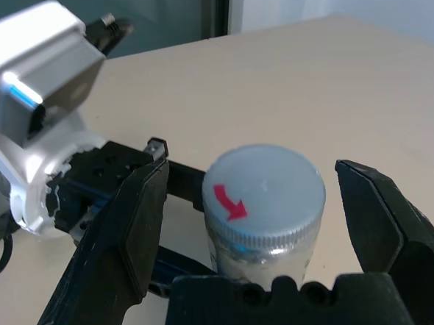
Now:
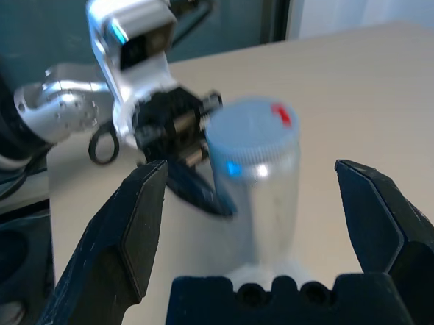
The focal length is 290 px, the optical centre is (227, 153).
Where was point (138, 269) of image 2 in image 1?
on the gripper
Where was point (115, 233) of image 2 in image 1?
on the gripper
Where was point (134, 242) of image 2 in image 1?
on the gripper
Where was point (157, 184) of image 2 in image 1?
on the gripper
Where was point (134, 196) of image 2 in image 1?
on the gripper
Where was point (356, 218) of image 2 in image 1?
on the gripper
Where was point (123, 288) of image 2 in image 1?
on the gripper
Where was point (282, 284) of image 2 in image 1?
on the gripper
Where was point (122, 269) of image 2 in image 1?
on the gripper
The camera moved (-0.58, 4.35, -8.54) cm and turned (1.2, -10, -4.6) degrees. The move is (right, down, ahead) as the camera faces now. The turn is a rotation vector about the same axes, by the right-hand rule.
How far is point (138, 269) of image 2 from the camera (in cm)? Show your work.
Match in image 1: it moves with the camera, so can't triangulate
Depth ≈ 8.4 cm
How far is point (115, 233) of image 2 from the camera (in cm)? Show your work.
Match in image 1: it moves with the camera, so can't triangulate
Depth ≈ 7.7 cm
